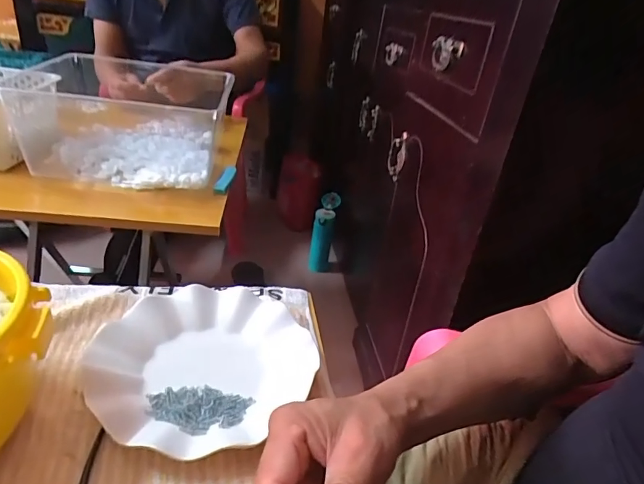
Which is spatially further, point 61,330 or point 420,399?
point 61,330

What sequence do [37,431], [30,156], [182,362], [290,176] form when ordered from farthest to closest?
[290,176] > [30,156] > [182,362] > [37,431]

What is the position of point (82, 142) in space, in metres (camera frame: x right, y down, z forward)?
(-0.422, -0.175, 0.774)

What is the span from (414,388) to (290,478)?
0.414 feet

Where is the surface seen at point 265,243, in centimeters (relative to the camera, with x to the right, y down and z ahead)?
(-20.1, 0.5, 156.2)

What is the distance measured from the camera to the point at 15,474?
293 mm

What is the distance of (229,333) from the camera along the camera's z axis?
428 mm

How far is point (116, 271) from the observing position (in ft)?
3.514

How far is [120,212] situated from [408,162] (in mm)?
479

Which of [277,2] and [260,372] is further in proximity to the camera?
[277,2]

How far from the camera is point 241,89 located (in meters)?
1.349

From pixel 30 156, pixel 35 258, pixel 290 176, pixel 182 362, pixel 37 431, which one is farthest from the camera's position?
pixel 290 176

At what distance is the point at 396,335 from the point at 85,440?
67.4cm

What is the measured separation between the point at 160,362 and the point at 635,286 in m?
0.370

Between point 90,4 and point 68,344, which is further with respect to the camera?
point 90,4

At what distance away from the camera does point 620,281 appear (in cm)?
30.1

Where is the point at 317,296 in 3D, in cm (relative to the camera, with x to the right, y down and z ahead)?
(-1.2, 16.6, 135.0)

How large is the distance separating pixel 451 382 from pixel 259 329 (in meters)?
0.185

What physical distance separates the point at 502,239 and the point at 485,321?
14.9cm

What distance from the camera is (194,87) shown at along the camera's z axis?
36.50 inches

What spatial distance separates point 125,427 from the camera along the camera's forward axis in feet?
1.020

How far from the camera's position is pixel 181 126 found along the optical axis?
3.097ft

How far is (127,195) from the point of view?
2.224 feet
